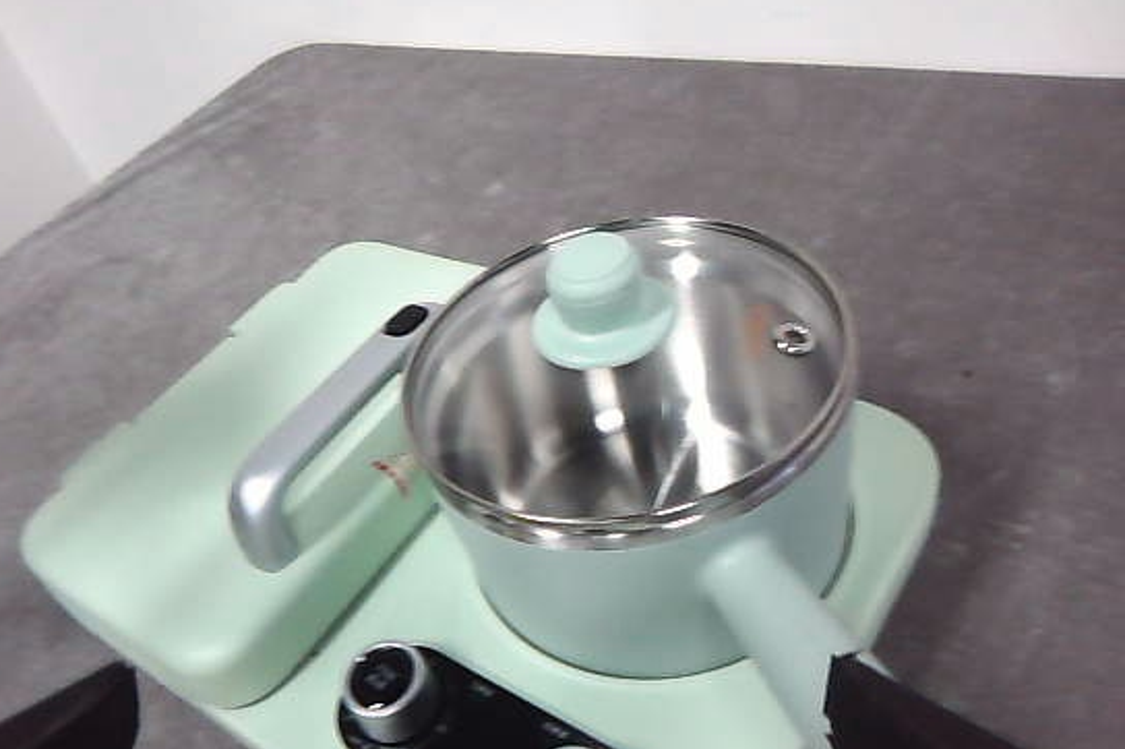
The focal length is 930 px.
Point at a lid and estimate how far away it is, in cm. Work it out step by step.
Pixel: (635, 377)
Endpoints: (415, 443), (848, 319)
Apparent size = sqrt((848 - 415)**2 + (443 - 319)**2) = 450 px
Physical size ~ 14.6 cm
Depth = focal length * physical size / apparent size = 930 * 14.6 / 450 = 30.2 cm
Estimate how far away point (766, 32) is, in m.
0.71
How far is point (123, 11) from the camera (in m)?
1.19
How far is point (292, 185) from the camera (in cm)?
79.9
